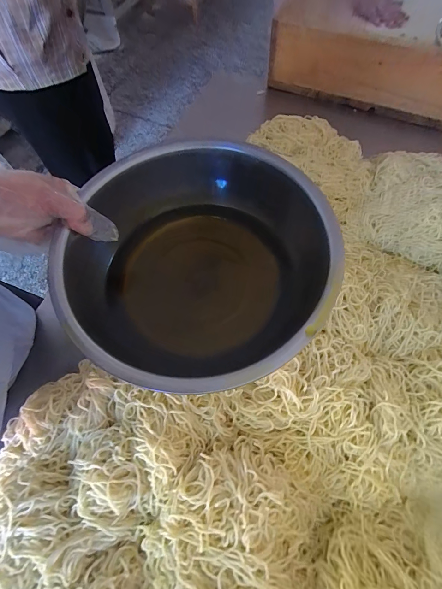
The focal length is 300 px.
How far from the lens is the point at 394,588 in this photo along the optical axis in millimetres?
333

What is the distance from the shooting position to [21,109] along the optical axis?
915 mm

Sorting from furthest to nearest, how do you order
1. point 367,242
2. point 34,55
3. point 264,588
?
point 34,55 → point 367,242 → point 264,588

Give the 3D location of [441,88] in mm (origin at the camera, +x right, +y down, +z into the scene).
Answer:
(487, -456, 666)

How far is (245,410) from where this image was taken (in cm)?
39.9

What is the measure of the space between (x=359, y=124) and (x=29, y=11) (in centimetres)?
79.4

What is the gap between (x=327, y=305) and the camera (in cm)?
26.7

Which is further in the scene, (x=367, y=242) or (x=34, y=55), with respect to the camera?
(x=34, y=55)

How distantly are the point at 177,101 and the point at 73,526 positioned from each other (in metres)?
2.154

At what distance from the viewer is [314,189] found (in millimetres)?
332

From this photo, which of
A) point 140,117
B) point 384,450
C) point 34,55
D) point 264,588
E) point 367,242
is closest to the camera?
point 264,588

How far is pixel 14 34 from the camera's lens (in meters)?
0.652

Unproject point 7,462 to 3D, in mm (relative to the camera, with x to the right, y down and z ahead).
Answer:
(-298, 234, 420)

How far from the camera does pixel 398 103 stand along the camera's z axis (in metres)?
0.729

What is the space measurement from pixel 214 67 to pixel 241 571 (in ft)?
8.048

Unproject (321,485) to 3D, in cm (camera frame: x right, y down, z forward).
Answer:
(13.1, 24.9, 39.2)

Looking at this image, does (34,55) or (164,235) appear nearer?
(164,235)

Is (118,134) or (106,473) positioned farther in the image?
(118,134)

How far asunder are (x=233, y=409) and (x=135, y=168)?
34.3 centimetres

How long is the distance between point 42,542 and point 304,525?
311 millimetres

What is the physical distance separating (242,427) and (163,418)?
4.26 inches

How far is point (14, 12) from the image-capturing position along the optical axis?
2.060 feet

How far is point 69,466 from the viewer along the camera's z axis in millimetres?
398
